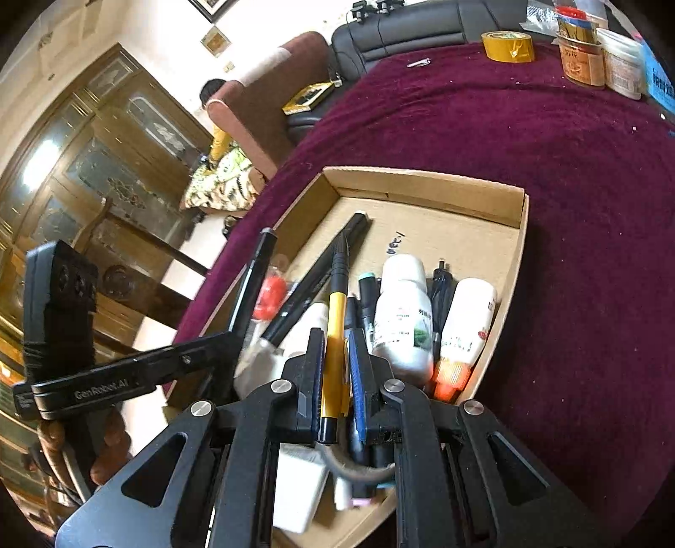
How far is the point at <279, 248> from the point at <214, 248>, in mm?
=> 2109
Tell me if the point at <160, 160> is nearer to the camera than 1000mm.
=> no
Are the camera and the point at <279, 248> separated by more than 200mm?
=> yes
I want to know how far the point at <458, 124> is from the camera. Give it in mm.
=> 244
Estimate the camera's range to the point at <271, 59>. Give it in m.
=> 1.033
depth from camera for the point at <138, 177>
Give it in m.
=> 2.194
